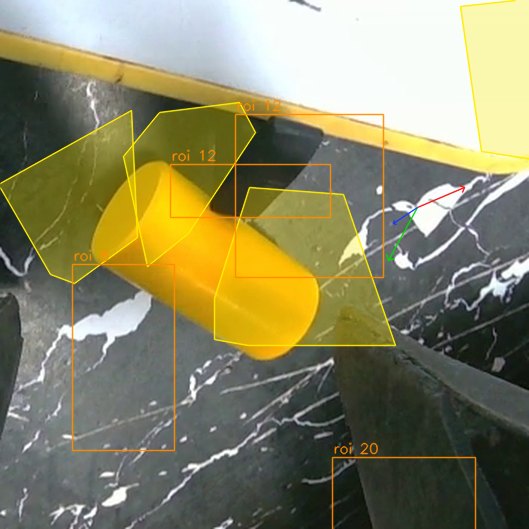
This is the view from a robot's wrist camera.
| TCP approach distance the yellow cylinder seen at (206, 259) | 9 mm |
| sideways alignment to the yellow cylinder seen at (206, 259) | Right by 8 mm |
